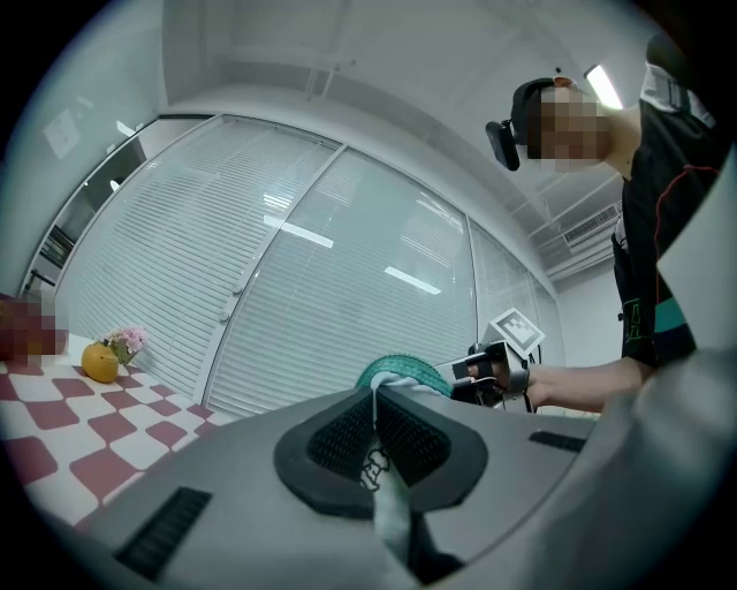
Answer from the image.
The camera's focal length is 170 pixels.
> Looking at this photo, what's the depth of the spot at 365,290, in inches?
27.1 in
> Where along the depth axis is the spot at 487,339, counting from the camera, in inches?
8.2 in
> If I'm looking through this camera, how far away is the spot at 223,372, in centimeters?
41.2 cm
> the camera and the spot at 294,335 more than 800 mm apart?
no
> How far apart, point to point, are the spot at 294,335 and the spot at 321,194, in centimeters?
67.7 cm
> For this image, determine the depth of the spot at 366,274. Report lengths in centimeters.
71.5 cm
